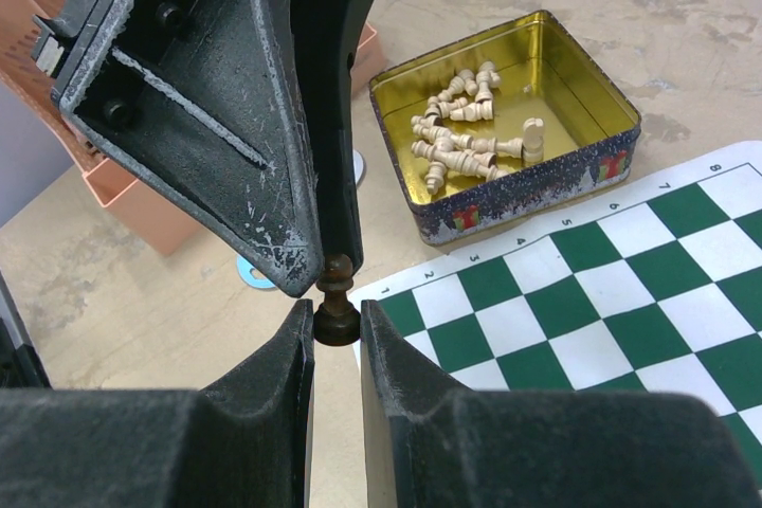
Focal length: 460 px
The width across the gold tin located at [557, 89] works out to 18.3 centimeters.
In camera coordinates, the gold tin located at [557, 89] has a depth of 41.3 centimeters.
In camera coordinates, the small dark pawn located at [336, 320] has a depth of 13.6 centimeters.
